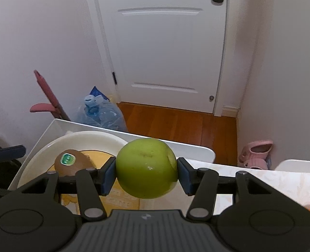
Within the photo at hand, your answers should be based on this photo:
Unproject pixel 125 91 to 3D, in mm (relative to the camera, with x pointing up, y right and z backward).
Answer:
(270, -235, -1399)

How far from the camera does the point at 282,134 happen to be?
1.640 feet

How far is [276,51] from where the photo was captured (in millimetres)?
560

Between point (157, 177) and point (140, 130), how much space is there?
3.929 ft

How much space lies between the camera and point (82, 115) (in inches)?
33.62

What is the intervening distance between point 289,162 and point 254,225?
228 mm

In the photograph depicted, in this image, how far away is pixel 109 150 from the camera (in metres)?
0.26

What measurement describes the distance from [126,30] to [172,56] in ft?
1.10

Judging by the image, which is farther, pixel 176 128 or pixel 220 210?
pixel 176 128

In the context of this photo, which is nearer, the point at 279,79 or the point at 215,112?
the point at 279,79

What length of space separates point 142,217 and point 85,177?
0.04 metres

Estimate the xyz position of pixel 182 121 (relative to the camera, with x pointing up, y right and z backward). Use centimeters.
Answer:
(3.5, 20.5, -132.6)

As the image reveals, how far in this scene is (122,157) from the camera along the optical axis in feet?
0.40

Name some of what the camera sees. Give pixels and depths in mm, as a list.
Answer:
- green apple (146, 167): 113 mm

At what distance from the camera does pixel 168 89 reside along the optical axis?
127.1 centimetres

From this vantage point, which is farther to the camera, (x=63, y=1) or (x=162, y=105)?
(x=162, y=105)

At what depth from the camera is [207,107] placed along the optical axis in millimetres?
1305

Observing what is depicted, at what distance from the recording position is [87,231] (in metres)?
0.05
